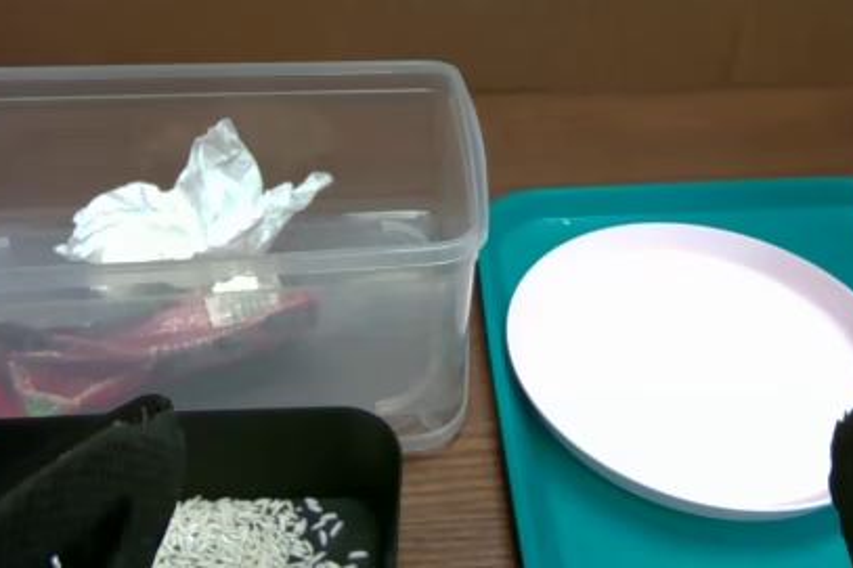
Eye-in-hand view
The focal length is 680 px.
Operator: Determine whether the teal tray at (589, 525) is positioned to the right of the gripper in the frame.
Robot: Yes
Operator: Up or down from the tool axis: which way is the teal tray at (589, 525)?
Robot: Down
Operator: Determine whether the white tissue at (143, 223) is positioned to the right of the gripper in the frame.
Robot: No
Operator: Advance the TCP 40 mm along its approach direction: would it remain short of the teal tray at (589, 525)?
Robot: Yes
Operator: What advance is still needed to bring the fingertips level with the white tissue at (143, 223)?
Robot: 22.7 cm
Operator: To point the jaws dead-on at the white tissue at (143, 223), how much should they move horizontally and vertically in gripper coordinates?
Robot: 18.4 cm left, 9.1 cm down
